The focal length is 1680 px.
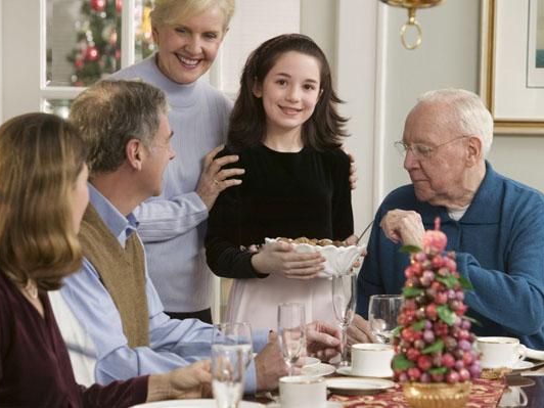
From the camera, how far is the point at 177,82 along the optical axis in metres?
4.93

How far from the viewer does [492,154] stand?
19.5 feet

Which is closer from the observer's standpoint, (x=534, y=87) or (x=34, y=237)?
(x=34, y=237)

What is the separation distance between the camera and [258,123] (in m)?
4.91

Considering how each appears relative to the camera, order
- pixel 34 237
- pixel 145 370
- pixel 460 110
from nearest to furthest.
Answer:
pixel 34 237, pixel 145 370, pixel 460 110

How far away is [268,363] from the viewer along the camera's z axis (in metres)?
3.31

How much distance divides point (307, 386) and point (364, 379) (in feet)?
1.61

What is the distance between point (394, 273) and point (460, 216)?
0.80 feet

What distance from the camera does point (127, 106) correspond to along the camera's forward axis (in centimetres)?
367

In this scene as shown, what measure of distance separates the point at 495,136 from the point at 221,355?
3.55m

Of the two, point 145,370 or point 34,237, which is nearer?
point 34,237

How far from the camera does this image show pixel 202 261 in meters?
5.04

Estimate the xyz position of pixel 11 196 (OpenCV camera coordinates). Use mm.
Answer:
(-410, -11, 2653)

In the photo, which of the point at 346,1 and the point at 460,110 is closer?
the point at 460,110

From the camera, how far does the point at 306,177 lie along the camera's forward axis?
4.79m

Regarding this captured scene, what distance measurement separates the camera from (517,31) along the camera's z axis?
5.93 meters

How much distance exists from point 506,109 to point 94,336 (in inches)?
117

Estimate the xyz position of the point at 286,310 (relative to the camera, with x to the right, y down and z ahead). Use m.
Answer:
(0.03, 0.19, 2.99)

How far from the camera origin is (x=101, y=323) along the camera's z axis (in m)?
3.28

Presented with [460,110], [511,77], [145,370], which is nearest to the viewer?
[145,370]

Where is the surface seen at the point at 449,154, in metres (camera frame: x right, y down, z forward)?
(0.48, -0.13, 4.54)

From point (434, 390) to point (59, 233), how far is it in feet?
2.15

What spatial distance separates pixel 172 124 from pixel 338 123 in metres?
0.54
